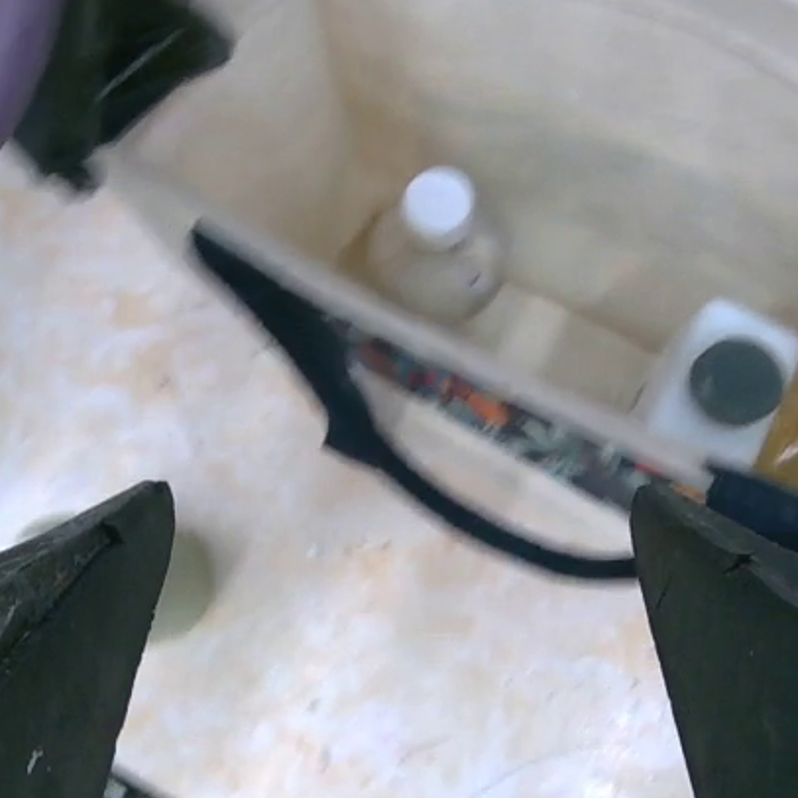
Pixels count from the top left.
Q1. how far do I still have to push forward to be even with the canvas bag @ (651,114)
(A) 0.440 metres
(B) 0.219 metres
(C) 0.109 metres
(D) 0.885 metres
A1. B

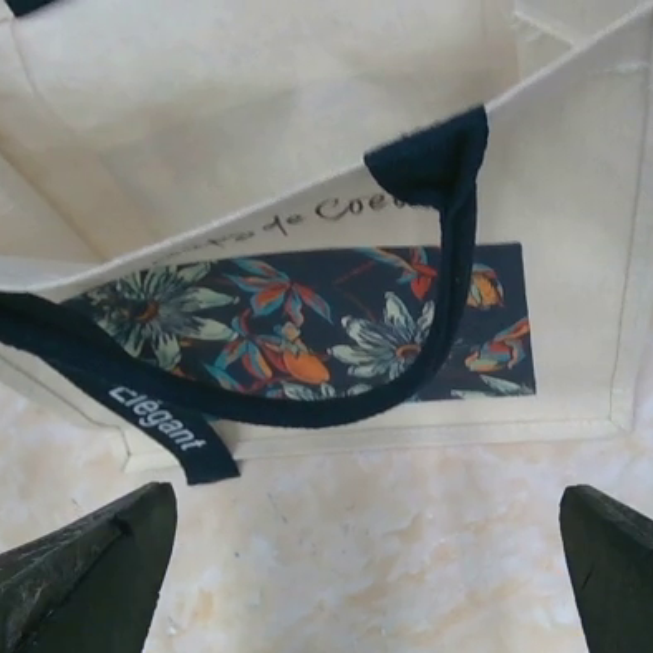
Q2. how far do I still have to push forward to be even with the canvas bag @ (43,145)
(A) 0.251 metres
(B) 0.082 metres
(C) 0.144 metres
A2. A

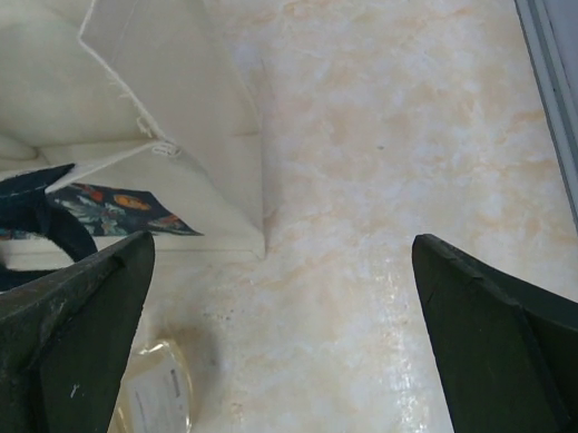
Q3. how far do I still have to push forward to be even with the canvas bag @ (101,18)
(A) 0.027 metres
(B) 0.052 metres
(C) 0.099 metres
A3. C

